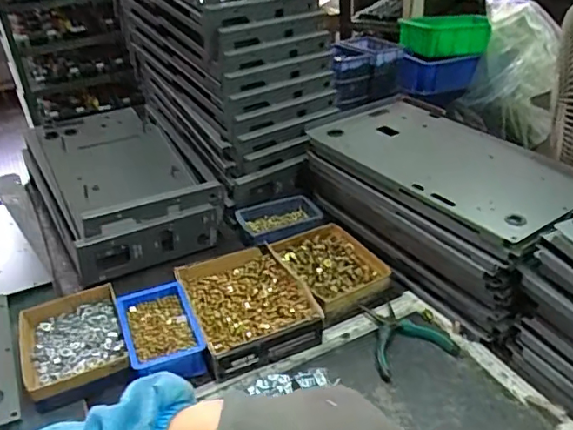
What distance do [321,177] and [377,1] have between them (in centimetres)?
139.5

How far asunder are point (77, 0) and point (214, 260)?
1300 millimetres

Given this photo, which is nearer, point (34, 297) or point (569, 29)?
point (34, 297)

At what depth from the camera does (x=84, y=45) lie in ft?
5.467

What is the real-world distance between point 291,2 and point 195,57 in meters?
0.201

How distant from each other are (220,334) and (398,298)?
28.9 centimetres

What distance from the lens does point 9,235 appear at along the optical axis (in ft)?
3.504

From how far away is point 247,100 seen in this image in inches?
36.85

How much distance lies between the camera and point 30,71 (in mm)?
1764

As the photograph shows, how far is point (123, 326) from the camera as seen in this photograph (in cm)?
78.8

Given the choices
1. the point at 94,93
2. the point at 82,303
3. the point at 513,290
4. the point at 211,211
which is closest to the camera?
the point at 513,290

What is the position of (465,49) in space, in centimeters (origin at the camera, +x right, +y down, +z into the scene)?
(45.7, -42.3, 138.4)

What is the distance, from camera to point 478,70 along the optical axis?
1.385 meters

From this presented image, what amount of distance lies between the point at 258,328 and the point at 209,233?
229 mm

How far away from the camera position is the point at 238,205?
3.367 ft

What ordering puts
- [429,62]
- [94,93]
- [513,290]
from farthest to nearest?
1. [94,93]
2. [429,62]
3. [513,290]

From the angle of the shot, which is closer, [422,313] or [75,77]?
[422,313]

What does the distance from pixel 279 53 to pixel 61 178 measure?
0.503 m

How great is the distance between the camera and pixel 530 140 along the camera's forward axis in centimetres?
128.6

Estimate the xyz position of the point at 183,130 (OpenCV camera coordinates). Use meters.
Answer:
(-0.221, -0.182, 1.158)

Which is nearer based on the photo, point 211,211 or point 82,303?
point 82,303

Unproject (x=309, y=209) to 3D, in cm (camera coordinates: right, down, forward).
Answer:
(4.2, -1.0, 100.5)

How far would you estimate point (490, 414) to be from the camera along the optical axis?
0.677m
